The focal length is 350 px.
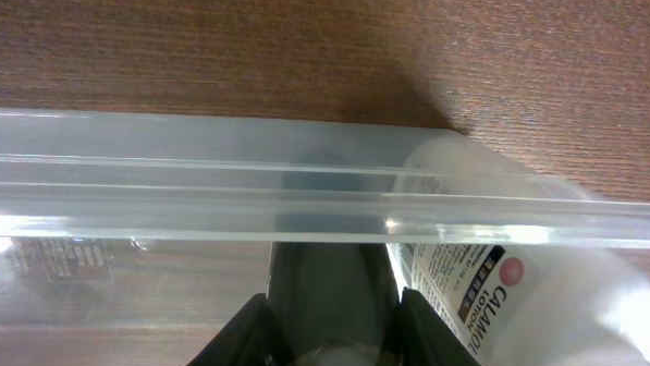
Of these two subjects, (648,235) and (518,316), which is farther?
(648,235)

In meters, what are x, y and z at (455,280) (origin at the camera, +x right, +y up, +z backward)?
(0.036, -0.027, -0.099)

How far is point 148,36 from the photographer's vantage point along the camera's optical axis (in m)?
0.13

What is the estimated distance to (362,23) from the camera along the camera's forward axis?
135 millimetres

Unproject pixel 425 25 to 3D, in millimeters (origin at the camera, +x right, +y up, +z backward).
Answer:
(39, 61, -137)

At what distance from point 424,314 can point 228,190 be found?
0.11 metres

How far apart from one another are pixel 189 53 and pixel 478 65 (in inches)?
4.55

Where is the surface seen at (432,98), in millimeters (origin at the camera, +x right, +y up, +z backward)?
(45, 36, -149)

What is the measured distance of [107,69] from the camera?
0.441 ft

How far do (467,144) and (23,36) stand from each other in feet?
0.59

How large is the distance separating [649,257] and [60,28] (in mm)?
300

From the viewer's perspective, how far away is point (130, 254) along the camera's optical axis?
167 millimetres

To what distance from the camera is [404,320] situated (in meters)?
0.08

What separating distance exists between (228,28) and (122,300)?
14.3cm

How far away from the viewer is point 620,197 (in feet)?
0.58

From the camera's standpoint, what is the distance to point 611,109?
15.7 cm

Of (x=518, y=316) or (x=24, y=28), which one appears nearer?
(x=518, y=316)

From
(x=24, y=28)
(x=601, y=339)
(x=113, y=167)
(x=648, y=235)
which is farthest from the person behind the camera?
(x=648, y=235)

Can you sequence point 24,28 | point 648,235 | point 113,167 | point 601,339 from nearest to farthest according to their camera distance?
point 601,339
point 24,28
point 113,167
point 648,235

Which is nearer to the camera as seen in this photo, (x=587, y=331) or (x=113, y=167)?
(x=587, y=331)

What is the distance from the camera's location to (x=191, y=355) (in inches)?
7.75

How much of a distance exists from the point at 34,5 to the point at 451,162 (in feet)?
0.56

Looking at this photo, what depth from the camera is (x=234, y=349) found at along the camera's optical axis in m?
0.06
